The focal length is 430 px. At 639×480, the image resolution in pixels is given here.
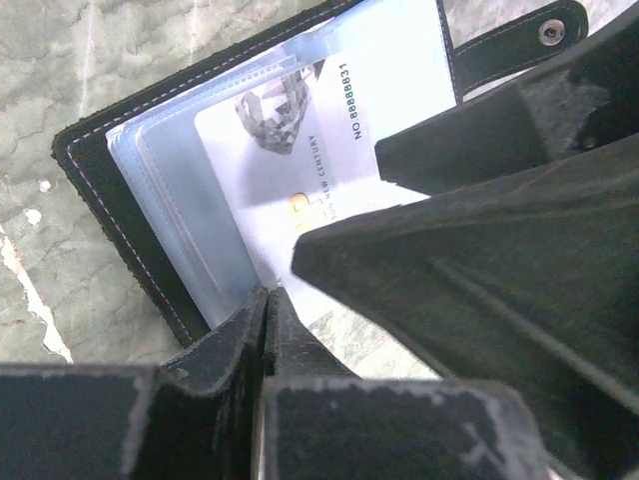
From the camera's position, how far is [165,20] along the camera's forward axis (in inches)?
4.69

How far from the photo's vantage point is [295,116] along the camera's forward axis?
131mm

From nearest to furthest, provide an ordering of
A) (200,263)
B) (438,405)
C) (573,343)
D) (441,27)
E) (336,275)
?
(438,405), (573,343), (336,275), (200,263), (441,27)

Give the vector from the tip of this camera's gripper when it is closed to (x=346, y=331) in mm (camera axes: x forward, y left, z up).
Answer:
(51, -30, -23)

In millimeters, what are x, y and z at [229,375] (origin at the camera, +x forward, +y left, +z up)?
(72, 15, -23)

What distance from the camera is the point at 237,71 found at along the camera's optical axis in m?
0.122

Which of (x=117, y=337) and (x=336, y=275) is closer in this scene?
(x=336, y=275)

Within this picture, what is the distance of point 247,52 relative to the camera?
125mm

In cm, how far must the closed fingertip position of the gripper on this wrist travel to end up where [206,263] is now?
2.7

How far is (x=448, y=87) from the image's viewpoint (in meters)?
0.177

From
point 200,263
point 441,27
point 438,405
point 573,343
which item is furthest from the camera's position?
point 441,27

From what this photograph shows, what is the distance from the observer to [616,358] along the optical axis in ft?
0.258

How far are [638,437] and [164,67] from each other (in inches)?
5.40

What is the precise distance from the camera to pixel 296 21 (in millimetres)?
133

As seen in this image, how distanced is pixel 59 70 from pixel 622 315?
0.441 feet

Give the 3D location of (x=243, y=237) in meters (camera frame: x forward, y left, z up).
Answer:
(0.134, 0.024, 0.001)

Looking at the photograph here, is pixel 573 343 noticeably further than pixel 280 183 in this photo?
No

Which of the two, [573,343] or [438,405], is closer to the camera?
[438,405]

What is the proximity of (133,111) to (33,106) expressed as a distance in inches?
0.98

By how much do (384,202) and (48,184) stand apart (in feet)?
0.362

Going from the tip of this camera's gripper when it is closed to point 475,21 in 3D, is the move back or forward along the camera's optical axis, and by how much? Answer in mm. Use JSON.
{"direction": "forward", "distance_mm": 53}

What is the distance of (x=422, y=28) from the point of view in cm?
16.3

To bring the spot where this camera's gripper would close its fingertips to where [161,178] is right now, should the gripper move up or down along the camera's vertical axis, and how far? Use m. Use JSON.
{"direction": "up", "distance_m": 0.035}

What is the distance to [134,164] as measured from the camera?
110 mm

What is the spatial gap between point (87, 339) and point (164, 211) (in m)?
0.048

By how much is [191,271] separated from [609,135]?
128 mm

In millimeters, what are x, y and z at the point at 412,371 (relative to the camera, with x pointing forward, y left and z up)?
(240, -51, -72)
